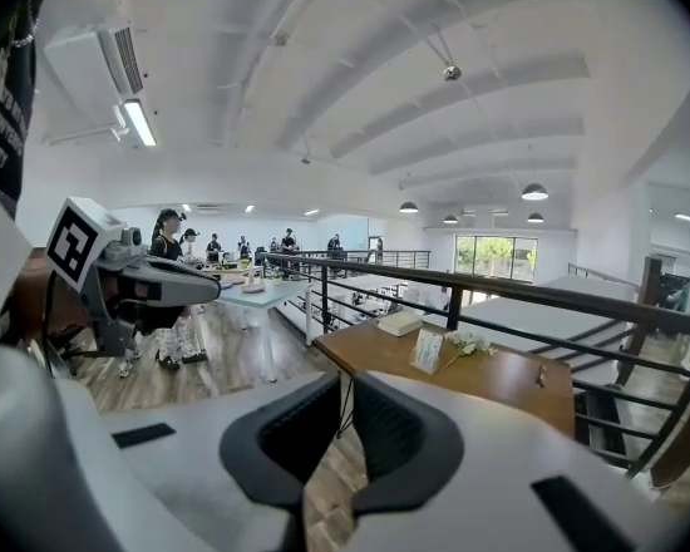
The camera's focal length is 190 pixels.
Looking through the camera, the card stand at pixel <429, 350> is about 0.62 metres away.
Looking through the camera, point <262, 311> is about 1.39 metres away.
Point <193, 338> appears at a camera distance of 2.05 metres.
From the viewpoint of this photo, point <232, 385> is 1.39 metres away.
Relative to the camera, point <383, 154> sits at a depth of 4.45 metres.
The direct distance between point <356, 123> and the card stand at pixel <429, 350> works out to 4.35 metres.
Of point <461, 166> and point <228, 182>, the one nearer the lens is point <228, 182>.
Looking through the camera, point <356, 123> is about 3.29 metres away.
